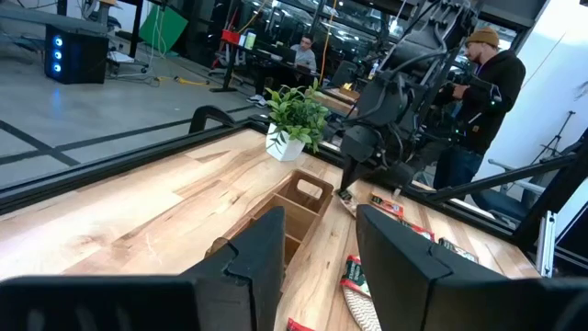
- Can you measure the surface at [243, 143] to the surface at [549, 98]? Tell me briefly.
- 3742mm
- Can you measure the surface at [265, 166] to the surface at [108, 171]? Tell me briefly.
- 284mm
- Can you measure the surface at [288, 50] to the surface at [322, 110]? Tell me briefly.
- 3322mm
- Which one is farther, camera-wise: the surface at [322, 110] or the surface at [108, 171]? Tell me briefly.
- The surface at [322, 110], by depth.
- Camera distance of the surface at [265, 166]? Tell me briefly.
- Roughly 608mm.
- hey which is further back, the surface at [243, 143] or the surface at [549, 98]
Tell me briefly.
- That would be the surface at [549, 98].
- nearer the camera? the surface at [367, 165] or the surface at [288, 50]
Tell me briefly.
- It's the surface at [367, 165].
